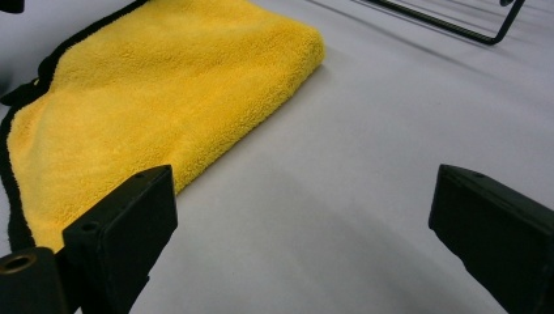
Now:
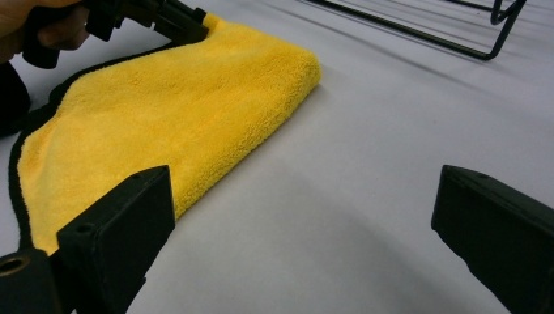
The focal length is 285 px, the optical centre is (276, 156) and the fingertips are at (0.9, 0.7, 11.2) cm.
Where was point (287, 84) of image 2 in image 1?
[290, 61]
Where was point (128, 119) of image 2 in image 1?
[125, 95]
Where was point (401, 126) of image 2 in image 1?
[405, 107]
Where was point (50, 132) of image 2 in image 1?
[42, 107]
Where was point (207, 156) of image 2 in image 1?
[207, 131]
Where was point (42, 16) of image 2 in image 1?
out of view
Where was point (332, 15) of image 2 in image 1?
out of view
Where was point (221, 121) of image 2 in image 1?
[222, 97]
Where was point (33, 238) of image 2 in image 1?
[24, 212]
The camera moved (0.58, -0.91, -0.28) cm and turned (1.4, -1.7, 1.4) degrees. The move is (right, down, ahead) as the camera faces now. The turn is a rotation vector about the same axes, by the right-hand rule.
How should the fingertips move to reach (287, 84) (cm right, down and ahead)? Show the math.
Match in image 1: (290, 61)
Lens distortion: small
Corrected for the turn = (290, 61) rotated by (-1.4, 1.7, -1.4) degrees = (296, 68)
Shift in y = 68 - 84 = -16 px
Pixels from centre = 68 - 156 = -88 px
Depth = (focal length × move down - pixels from centre × move ahead) / shift = (285 × (-0.91) - (-88) × (-0.28)) / (-16) = (-259.35 - 24.64) / (-16) = -283.99 / (-16) = 17.7 cm
Right of the camera = (x - centre x) × depth / focal length = (287 - 276) × 17.7 / 285 = 0.7 cm
Down from the camera = (y - centre y) × depth / focal length = (84 - 156) × 17.7 / 285 = -4.5 cm
Offset = (right, down, depth) - fingertips = (0.7, -4.5, 17.7) - (0.9, 0.7, 11.2) = (-0.2, -5.2, 6.5) cm
Between the fingers? no
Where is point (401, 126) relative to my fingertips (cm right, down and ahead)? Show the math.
Match in image 1: (405, 107)
Lens distortion: small
Corrected for the turn = (405, 107) rotated by (-1.4, 1.7, -1.4) degrees = (414, 110)
Shift in y = 110 - 126 = -16 px
Pixels from centre = 110 - 156 = -46 px
Depth = (focal length × move down - pixels from centre × move ahead) / shift = (285 × (-0.91) - (-46) × (-0.28)) / (-16) = (-259.35 - 12.88) / (-16) = -272.23 / (-16) = 17.0 cm
Right of the camera = (x - centre x) × depth / focal length = (401 - 276) × 17.0 / 285 = 7.5 cm
Down from the camera = (y - centre y) × depth / focal length = (126 - 156) × 17.0 / 285 = -1.8 cm
Offset = (right, down, depth) - fingertips = (7.5, -1.8, 17.0) - (0.9, 0.7, 11.2) = (6.6, -2.5, 5.8) cm
Between the fingers? no
